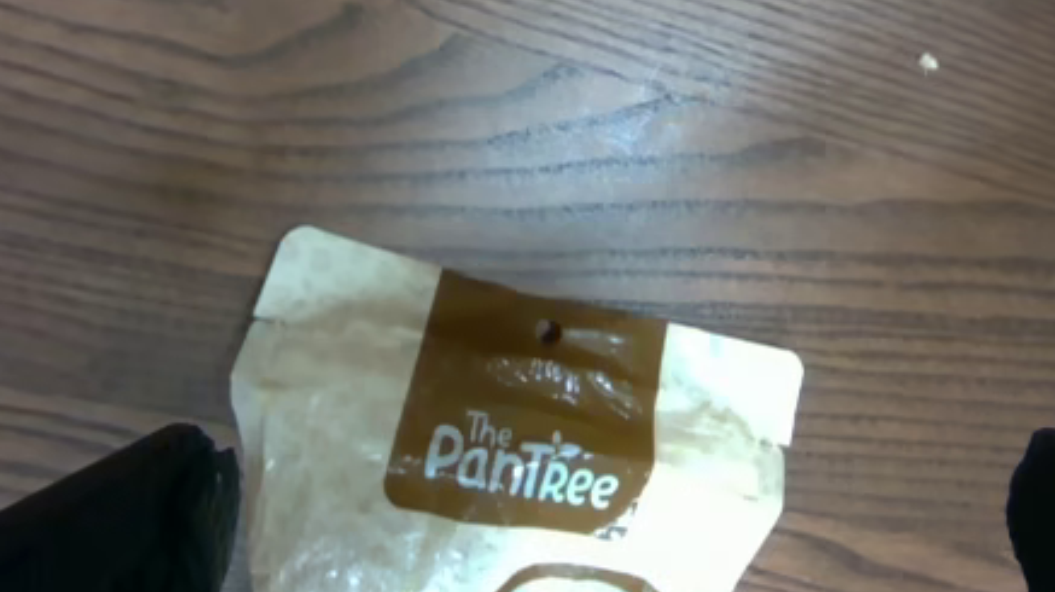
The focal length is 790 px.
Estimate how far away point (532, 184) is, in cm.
23.2
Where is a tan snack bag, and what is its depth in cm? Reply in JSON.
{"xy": [515, 445], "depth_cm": 20.6}
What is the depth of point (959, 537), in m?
0.27
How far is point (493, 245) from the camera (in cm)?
23.0
